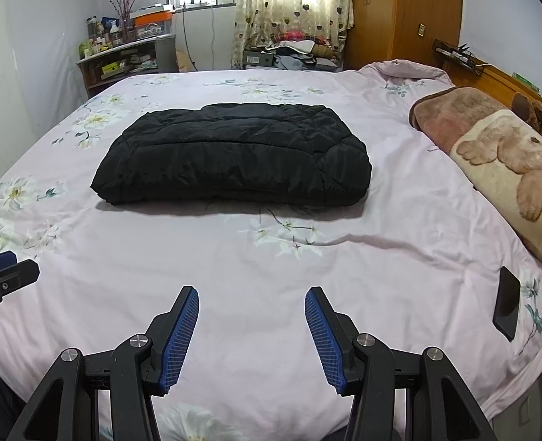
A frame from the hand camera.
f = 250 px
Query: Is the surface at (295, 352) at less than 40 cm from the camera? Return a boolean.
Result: True
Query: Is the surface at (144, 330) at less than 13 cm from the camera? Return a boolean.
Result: False
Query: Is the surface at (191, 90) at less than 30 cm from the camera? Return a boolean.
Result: False
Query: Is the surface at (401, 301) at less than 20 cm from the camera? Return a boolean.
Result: False
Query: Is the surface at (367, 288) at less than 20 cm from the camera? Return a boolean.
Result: False
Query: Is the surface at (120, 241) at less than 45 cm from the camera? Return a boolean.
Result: True
